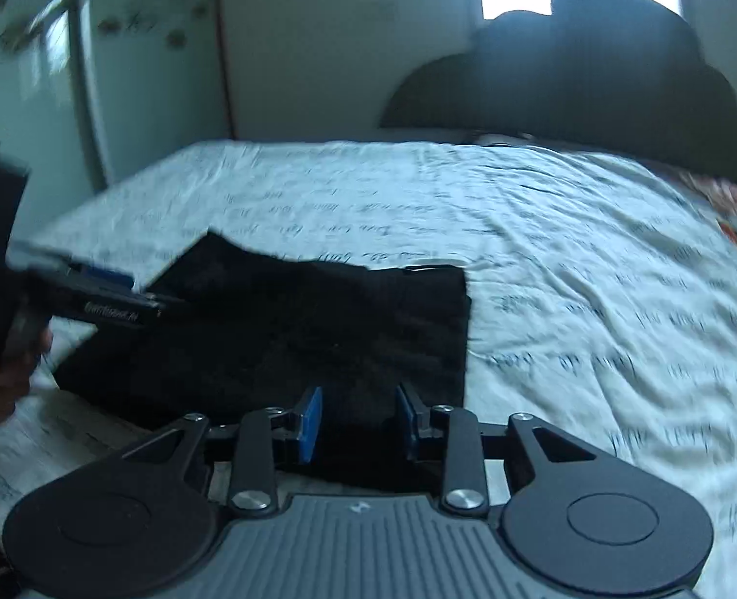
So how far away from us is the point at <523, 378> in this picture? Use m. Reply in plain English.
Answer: That's 0.209 metres.
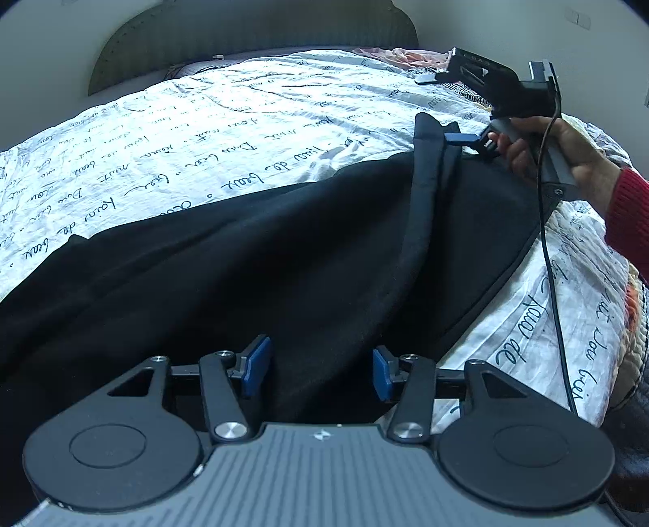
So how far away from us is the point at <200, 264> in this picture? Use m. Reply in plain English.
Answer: That's 0.171 metres.
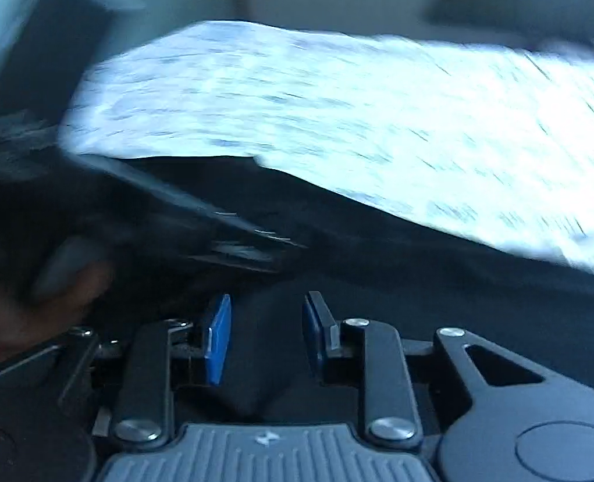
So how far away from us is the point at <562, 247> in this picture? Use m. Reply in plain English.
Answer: That's 0.248 metres.
